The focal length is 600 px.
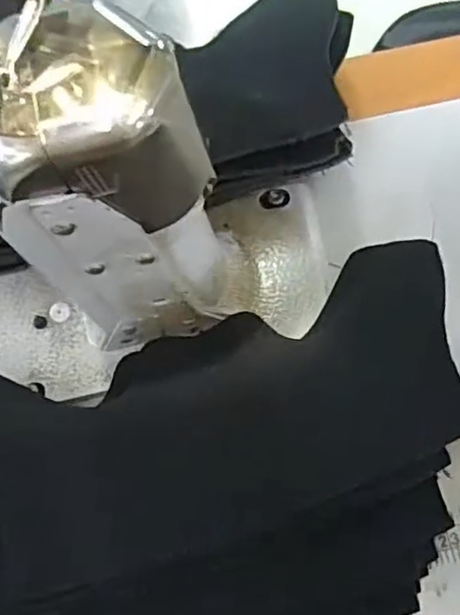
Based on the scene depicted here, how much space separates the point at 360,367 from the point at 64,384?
0.166 metres

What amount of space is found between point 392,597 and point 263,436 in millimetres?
96

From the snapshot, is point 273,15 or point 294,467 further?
point 273,15

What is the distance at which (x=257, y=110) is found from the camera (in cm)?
32.2

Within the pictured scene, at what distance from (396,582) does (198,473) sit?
0.104m

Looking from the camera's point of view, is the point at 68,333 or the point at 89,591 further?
the point at 68,333

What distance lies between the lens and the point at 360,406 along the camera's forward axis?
27.4 cm

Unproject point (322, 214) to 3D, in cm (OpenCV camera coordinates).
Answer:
(5.7, -5.4, 36.4)

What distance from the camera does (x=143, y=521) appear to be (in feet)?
0.855

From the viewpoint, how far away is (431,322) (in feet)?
0.907

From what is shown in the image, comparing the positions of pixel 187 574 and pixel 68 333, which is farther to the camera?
pixel 68 333

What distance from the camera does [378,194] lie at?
1.185ft

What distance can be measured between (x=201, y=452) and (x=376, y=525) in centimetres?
8.7

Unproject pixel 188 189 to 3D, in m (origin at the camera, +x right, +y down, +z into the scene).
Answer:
(-0.013, -0.041, 0.229)

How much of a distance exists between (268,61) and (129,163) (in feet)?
0.554

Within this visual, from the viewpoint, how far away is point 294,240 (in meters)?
0.355

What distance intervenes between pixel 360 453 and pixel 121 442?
0.108 m

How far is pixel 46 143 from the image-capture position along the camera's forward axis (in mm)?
193

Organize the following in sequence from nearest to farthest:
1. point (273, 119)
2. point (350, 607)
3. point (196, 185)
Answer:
point (196, 185), point (350, 607), point (273, 119)

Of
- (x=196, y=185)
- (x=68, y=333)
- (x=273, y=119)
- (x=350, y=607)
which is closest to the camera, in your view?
(x=196, y=185)

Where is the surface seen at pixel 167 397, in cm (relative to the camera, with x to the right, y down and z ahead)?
(-2.8, 4.2, 27.8)

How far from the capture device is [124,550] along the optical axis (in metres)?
0.256

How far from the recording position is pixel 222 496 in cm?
26.9
